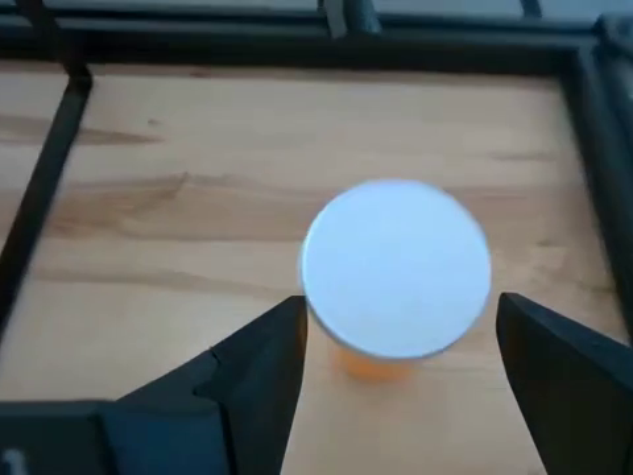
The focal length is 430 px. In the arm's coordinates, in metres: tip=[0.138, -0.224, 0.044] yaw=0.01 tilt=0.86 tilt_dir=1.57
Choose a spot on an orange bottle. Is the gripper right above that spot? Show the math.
Orange bottle: pixel (394, 283)
Spot straight below the gripper: (406, 312)
Offset right in the image ≈ -0.003 m
Offset up in the image ≈ 0.007 m
Image right, in the arm's axes = (cos(yaw), sin(yaw)) = (cos(0.01), sin(0.01)) = (1.000, 0.010)
Image up, in the arm's axes = (-sin(yaw), cos(yaw)) = (-0.010, 1.000)
Move = offset right × image right + offset up × image up = -0.003 × (1.000, 0.010) + 0.007 × (-0.010, 1.000) = (-0.003, 0.007) m
Goal = tip + move = (0.138, -0.224) + (-0.003, 0.007) = (0.135, -0.217) m
Distance to move = √((-0.003)² + 0.007²) = 0.008 m
Lined up (within 0.02 m)? 0.008 < 0.02, so yes
